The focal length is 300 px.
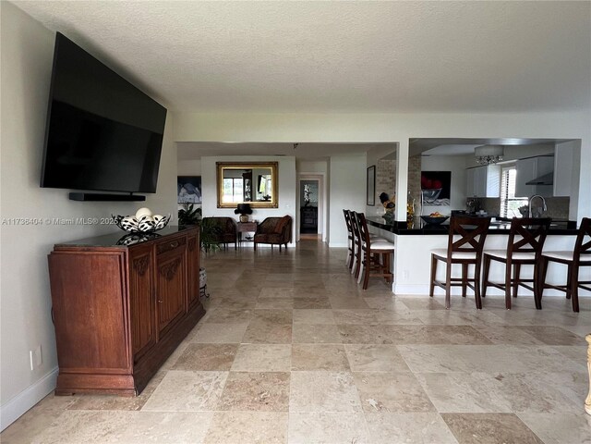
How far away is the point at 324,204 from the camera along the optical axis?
8.87m

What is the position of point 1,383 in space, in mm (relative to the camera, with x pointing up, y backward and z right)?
(-840, -1577, -1532)

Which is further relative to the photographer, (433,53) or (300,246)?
(300,246)

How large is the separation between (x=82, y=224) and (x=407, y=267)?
3.53 meters

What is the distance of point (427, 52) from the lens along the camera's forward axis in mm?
2217

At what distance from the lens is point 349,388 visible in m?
1.94

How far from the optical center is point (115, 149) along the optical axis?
229cm

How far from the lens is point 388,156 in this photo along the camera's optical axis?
5.68 metres

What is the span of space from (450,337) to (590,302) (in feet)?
7.88

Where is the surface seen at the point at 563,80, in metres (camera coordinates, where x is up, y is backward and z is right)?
(1.29, -2.76, 2.44)

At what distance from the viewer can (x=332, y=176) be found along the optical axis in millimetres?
7828

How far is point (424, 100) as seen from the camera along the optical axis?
130 inches

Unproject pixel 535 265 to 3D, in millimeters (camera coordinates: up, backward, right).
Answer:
(-488, -3439, 2723)

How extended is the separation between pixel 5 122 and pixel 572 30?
134 inches

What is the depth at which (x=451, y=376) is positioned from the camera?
2072mm

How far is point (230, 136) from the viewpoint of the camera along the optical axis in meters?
3.91

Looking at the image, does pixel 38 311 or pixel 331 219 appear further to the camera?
pixel 331 219

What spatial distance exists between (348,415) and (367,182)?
601cm

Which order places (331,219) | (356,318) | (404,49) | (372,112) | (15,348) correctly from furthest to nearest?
1. (331,219)
2. (372,112)
3. (356,318)
4. (404,49)
5. (15,348)

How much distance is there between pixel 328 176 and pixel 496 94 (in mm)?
5187

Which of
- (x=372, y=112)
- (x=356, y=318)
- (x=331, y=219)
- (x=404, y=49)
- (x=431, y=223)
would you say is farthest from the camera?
(x=331, y=219)

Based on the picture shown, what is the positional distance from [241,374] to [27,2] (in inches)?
100

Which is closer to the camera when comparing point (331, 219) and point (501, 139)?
point (501, 139)
